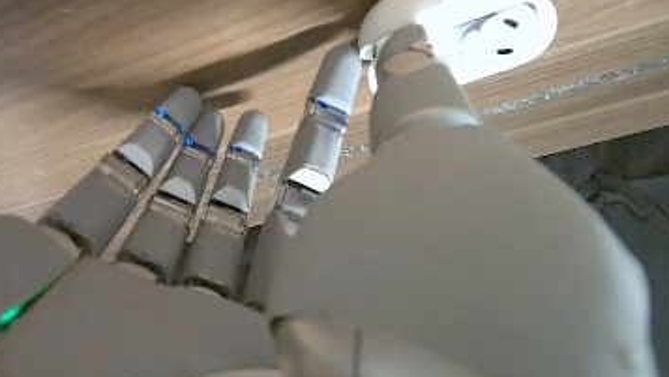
What's the depth to the point at (51,107) (millimeters)?
150
What's the depth to the point at (300,12) (millimeters)?
145
What's the depth to the point at (666,212) (millimeters)?
592
What's the depth to the point at (611,49) (millimeters)?
272
